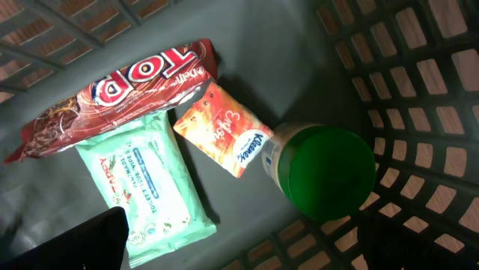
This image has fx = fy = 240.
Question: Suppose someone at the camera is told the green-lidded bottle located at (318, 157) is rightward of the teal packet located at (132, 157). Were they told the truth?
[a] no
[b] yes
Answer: [b] yes

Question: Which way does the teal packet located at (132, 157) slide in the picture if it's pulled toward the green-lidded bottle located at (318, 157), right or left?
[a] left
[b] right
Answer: [b] right

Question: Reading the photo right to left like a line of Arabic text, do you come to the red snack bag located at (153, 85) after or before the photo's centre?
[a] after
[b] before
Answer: [a] after

